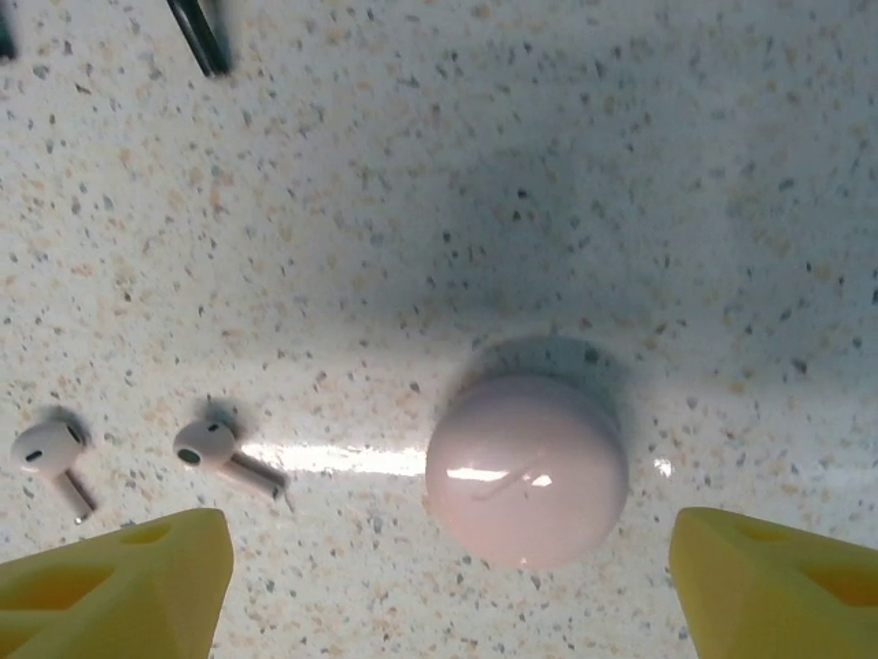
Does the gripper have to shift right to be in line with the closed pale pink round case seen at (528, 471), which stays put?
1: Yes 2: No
1
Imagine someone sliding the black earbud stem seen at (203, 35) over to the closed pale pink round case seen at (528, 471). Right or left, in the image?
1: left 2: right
2
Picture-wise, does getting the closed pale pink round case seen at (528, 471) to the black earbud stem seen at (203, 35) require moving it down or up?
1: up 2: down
1
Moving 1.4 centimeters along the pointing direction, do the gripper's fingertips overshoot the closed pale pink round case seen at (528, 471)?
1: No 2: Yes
1
